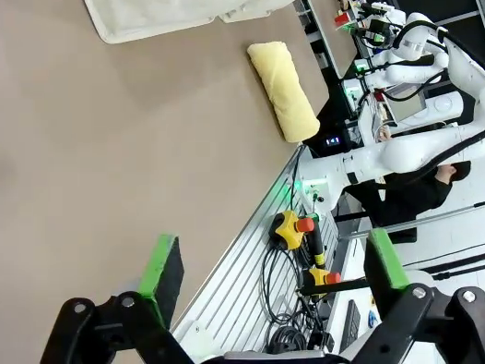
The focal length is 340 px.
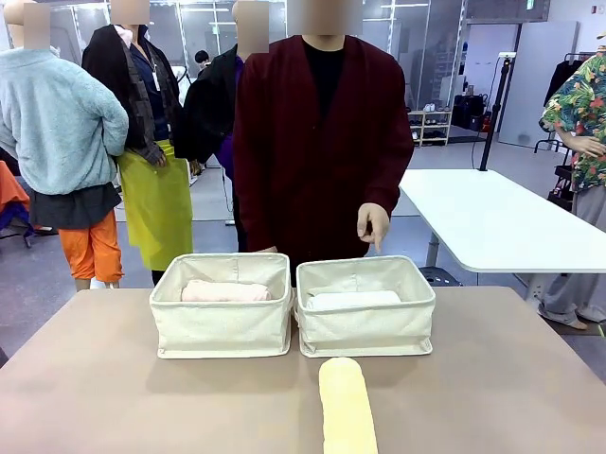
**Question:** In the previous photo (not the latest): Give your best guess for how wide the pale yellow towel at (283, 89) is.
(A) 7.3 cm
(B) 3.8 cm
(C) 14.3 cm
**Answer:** A

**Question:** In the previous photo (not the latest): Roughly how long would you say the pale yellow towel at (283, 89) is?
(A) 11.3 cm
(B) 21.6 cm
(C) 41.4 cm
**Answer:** B

